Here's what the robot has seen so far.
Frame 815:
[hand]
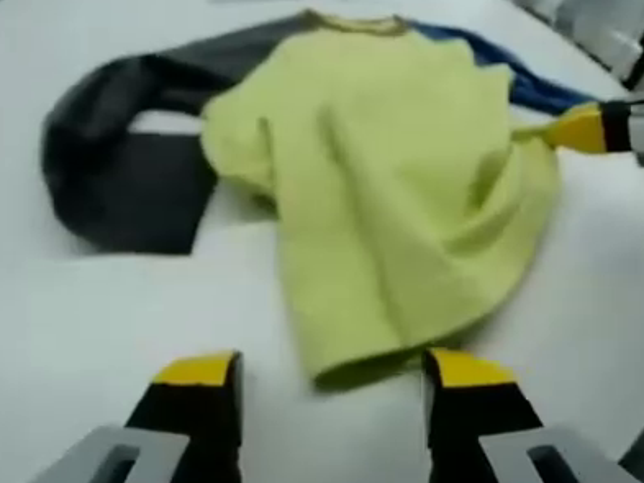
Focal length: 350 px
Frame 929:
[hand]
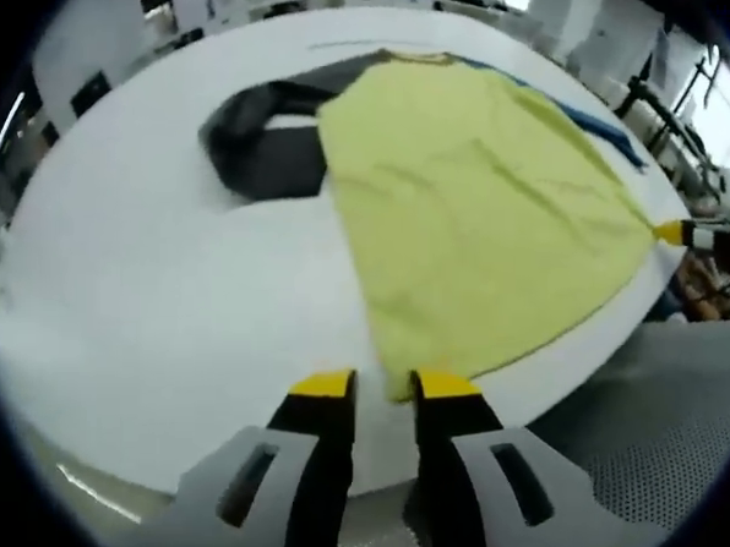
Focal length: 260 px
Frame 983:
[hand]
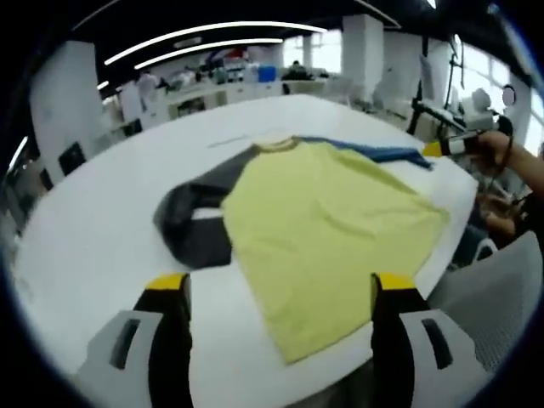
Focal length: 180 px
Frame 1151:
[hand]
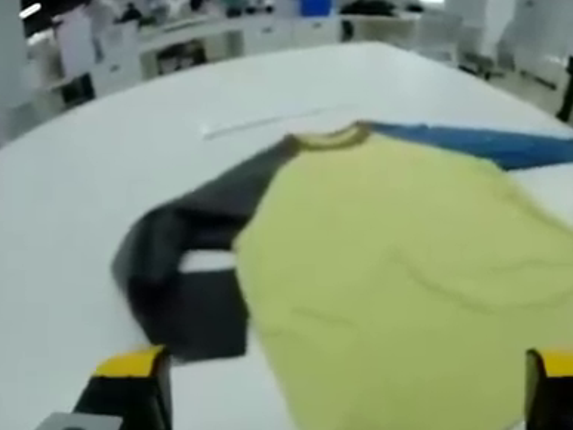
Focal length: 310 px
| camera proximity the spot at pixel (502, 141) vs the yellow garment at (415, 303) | the yellow garment at (415, 303) |
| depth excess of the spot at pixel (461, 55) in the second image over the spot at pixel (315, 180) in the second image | 15.0cm |
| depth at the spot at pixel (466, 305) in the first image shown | 13.7cm |
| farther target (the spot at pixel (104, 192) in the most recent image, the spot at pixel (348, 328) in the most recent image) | the spot at pixel (104, 192) in the most recent image |
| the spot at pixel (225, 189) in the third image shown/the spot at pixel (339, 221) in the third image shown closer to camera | the spot at pixel (339, 221) in the third image shown |
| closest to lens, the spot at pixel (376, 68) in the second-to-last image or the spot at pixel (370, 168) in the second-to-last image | the spot at pixel (370, 168) in the second-to-last image |
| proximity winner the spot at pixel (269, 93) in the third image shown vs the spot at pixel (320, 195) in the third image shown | the spot at pixel (320, 195) in the third image shown |
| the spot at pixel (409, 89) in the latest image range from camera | 62.8cm |
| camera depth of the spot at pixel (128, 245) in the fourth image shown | 29.8cm |
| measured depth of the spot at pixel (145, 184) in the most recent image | 41.8cm |
